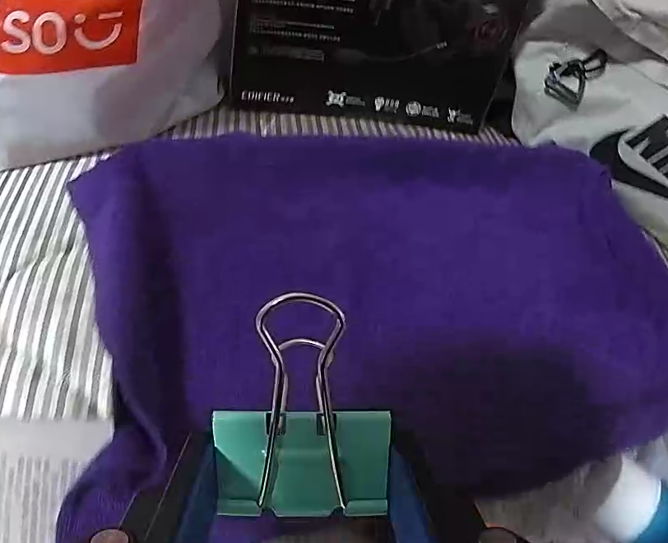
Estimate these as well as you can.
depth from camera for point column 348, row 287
26.8 cm.

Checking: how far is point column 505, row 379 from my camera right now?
24.7 cm.

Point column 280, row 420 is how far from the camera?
10.7 cm.

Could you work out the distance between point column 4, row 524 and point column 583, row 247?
38.3 cm.

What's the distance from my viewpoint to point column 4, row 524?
15.5 cm.

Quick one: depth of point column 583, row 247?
33.6 cm.

